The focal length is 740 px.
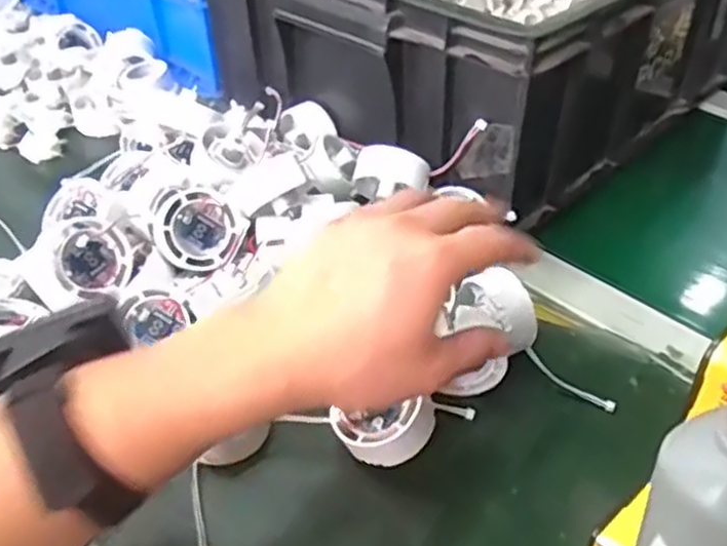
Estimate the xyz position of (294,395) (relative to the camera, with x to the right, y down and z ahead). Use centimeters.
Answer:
(-2.9, 5.1, 30.6)

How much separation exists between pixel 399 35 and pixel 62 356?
32.6 centimetres

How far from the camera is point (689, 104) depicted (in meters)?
0.711

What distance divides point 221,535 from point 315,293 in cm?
15.2

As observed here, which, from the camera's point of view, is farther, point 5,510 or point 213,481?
point 213,481

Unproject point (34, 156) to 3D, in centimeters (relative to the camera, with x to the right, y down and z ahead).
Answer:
(-30.4, -10.7, 69.0)

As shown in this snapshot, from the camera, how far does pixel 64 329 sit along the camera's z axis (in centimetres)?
32.6

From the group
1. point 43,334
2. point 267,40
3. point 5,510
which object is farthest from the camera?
point 267,40

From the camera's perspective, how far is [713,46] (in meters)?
0.698

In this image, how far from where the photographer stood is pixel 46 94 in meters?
0.747

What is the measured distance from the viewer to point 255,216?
50.3 cm

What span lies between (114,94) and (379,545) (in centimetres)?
52.6

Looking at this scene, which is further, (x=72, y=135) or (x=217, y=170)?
(x=72, y=135)

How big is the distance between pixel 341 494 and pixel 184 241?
0.199 m

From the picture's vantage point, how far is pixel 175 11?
728mm

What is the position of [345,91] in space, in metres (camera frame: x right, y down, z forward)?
(-0.016, -0.158, 0.653)

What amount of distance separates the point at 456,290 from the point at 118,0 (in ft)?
2.194

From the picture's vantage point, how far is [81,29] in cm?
81.4

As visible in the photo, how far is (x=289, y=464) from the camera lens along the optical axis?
1.374ft

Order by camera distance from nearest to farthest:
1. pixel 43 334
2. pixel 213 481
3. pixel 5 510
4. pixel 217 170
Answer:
pixel 5 510
pixel 43 334
pixel 213 481
pixel 217 170

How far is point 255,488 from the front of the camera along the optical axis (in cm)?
40.9

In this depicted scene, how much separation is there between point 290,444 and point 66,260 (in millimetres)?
179

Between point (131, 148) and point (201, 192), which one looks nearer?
point (201, 192)
